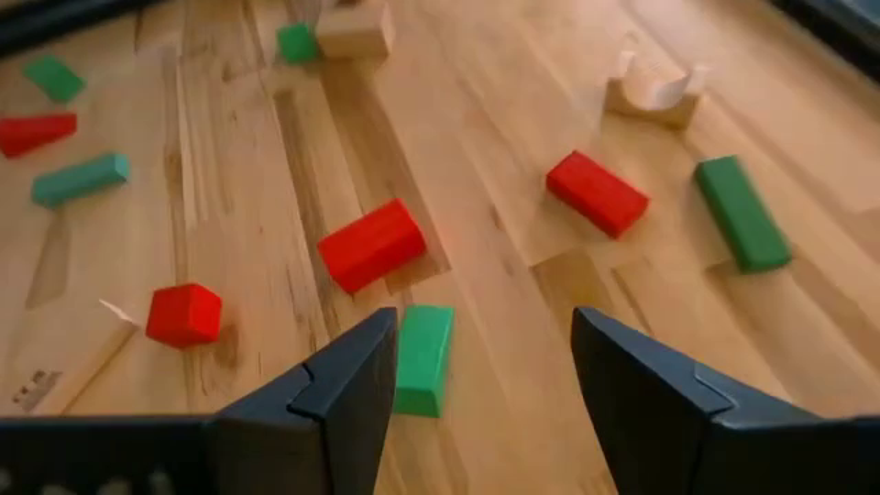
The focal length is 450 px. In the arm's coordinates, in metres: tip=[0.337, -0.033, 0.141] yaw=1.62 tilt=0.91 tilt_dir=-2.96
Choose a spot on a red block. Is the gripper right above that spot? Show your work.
Red block: at (371, 245)
Where the gripper would land: (517, 428)
Gap right in the image ≈ -0.080 m
Gap up in the image ≈ 0.103 m
Image right, in the arm's axes = (cos(yaw), sin(yaw)) = (cos(1.62), sin(1.62)) = (-0.049, 0.999)
Image up, in the arm's axes = (-sin(yaw), cos(yaw)) = (-0.999, -0.049)
Move = gap right × image right + gap up × image up = -0.080 × (-0.049, 0.999) + 0.103 × (-0.999, -0.049) = (-0.099, -0.085) m
Goal = tip + move = (0.337, -0.033) + (-0.099, -0.085) = (0.238, -0.118) m
Distance to move = √((-0.099)² + (-0.085)²) = 0.130 m
Lined up (within 0.02 m)? 0.130 ≥ 0.02, so no
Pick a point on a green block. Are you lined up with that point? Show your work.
Green block: at (422, 359)
Where the gripper would land: (517, 428)
Gap right in the image ≈ -0.049 m
Gap up in the image ≈ 0.034 m
Image right, in the arm's axes = (cos(yaw), sin(yaw)) = (cos(1.62), sin(1.62)) = (-0.049, 0.999)
Image up, in the arm's axes = (-sin(yaw), cos(yaw)) = (-0.999, -0.049)
Move = gap right × image right + gap up × image up = -0.049 × (-0.049, 0.999) + 0.034 × (-0.999, -0.049) = (-0.032, -0.051) m
Goal = tip + move = (0.337, -0.033) + (-0.032, -0.051) = (0.305, -0.084) m
Distance to move = √((-0.032)² + (-0.051)²) = 0.060 m
Lined up (within 0.02 m)? 0.060 ≥ 0.02, so no
